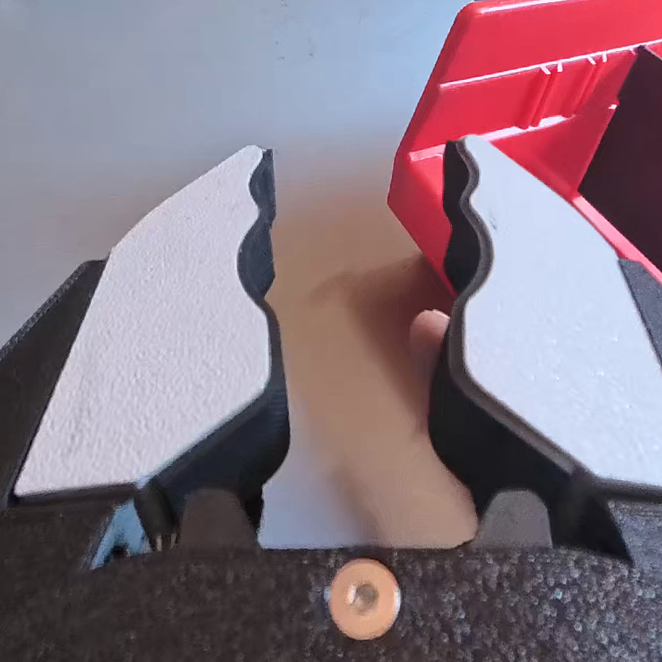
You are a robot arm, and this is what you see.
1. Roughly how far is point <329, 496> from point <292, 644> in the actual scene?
About 13.4cm
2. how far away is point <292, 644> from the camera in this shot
About 5.5cm
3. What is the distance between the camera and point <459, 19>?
About 15.5cm
